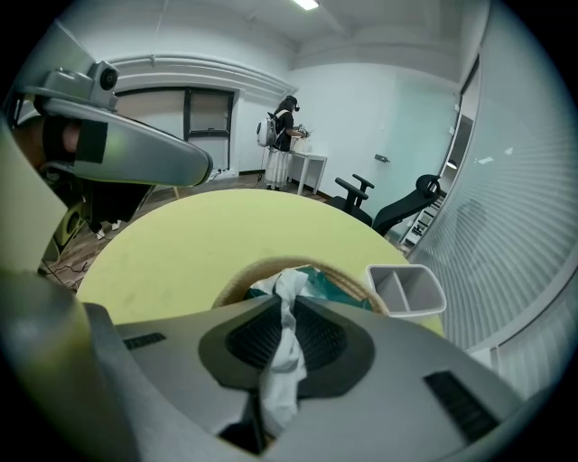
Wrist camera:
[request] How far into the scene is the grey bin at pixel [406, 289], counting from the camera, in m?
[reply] Roughly 0.176m from the viewpoint.
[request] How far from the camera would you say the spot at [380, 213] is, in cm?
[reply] Looks like 96.8cm.
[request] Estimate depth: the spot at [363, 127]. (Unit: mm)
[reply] Its depth is about 1384mm.
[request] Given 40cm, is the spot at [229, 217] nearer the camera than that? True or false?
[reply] true
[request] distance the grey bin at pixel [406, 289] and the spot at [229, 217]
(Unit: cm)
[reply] Best guess: 40.5cm.
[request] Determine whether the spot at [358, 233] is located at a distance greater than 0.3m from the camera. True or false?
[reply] true
